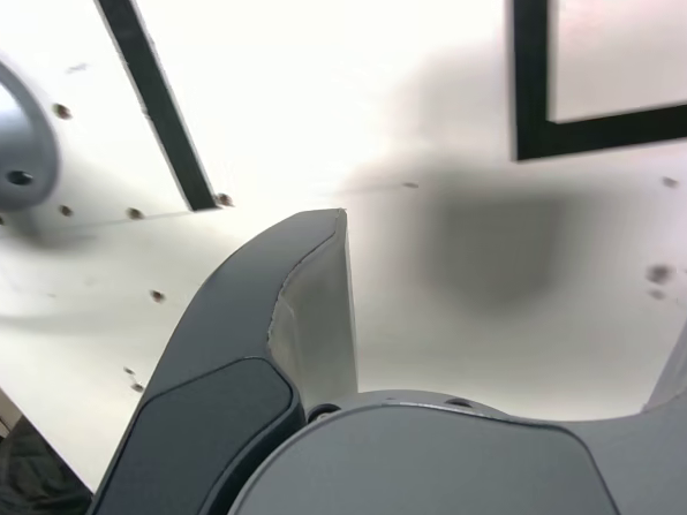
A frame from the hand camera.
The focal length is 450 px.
The z-distance from the camera to point (36, 115) is 25.5 centimeters.
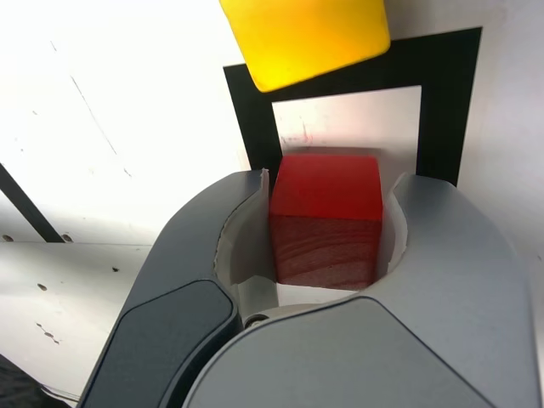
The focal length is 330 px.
The z-distance from the camera to point (259, 154) is 16.6 centimeters.
